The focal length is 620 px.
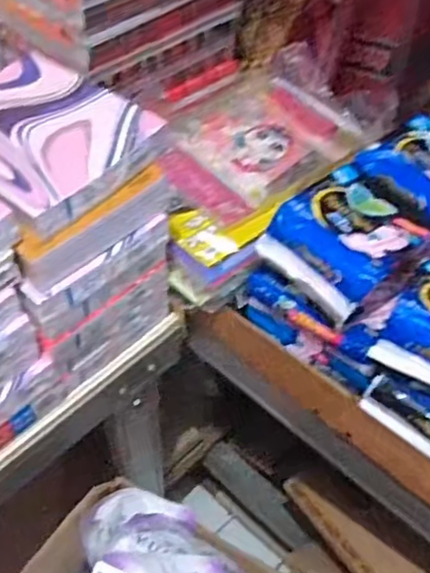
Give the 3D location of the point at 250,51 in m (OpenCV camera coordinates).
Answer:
(0.038, -0.300, 0.902)

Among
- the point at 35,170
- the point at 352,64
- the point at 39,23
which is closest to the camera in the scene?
the point at 35,170

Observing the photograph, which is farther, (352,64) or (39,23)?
(352,64)

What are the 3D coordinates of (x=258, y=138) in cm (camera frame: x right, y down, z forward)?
(4.7, -17.5, 82.6)

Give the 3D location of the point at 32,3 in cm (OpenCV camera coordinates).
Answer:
(-21.6, -32.0, 76.2)

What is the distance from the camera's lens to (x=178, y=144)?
0.782m

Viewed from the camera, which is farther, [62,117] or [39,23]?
[39,23]

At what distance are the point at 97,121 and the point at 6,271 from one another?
0.554ft

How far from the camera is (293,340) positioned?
0.702 meters

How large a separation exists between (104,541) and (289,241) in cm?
36.9

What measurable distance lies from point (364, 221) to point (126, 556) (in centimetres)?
42.0

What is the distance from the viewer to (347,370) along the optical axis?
66.6cm

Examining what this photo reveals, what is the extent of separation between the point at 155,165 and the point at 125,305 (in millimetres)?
144

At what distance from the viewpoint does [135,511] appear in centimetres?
59.8

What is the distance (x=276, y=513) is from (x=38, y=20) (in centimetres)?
90.7

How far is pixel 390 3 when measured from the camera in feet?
3.014

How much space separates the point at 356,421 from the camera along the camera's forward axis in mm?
666

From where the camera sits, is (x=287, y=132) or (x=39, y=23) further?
(x=287, y=132)

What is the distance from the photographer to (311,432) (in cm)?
71.7

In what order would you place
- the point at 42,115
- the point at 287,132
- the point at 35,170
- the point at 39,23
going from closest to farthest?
the point at 35,170 < the point at 42,115 < the point at 39,23 < the point at 287,132

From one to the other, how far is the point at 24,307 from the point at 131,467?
0.402m

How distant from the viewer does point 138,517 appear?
1.955 ft

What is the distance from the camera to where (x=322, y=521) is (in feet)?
2.892
